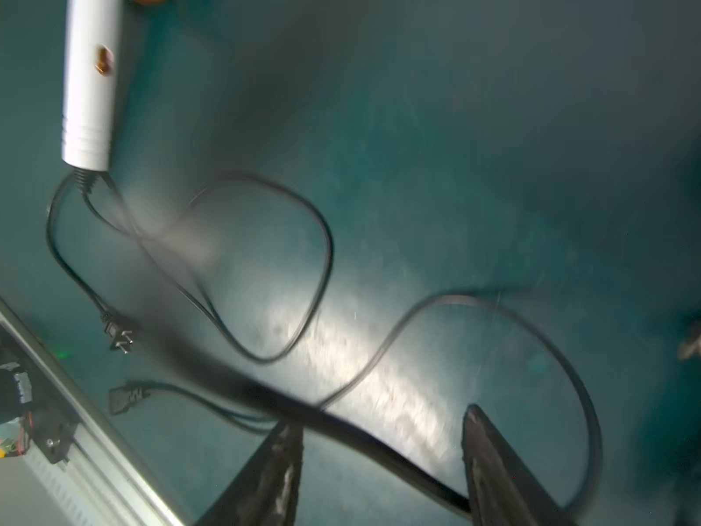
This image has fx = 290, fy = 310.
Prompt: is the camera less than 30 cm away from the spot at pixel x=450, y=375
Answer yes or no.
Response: yes

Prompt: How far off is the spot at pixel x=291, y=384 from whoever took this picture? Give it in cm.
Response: 28 cm

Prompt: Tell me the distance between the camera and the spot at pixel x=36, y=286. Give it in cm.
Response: 44 cm

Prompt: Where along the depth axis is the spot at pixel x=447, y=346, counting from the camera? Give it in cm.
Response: 22 cm

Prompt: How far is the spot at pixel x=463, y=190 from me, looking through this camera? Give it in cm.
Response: 21 cm

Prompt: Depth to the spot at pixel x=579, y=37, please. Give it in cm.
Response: 18 cm

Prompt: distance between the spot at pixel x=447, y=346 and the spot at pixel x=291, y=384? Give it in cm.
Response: 15 cm

